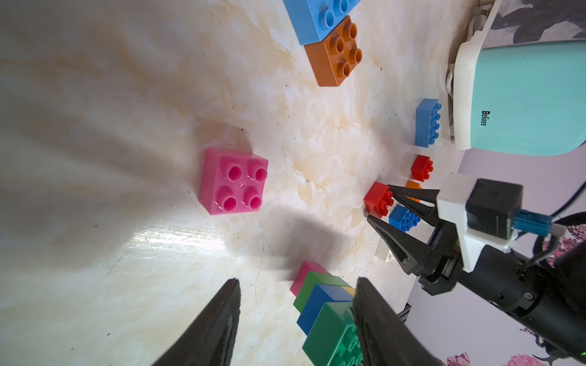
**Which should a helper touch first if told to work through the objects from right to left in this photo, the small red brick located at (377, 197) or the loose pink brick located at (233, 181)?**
The small red brick.

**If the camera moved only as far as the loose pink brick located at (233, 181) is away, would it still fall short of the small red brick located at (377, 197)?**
Yes.

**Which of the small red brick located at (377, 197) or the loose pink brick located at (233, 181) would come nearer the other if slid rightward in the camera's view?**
The loose pink brick.

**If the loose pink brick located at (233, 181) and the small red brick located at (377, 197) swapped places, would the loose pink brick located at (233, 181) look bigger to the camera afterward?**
No.

